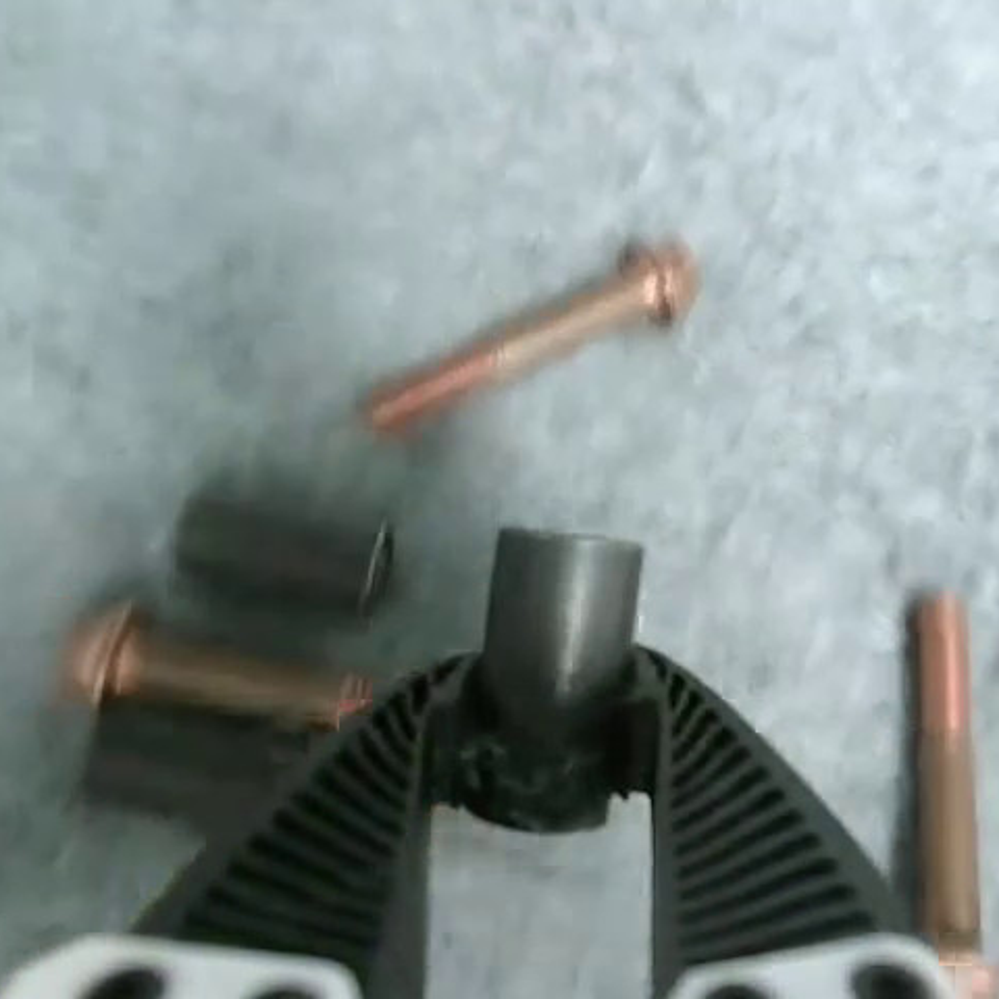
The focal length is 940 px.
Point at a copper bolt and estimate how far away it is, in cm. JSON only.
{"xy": [652, 286], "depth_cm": 19.0}
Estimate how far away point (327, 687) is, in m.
0.156
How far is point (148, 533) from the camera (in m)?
0.170
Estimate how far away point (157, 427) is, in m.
0.177
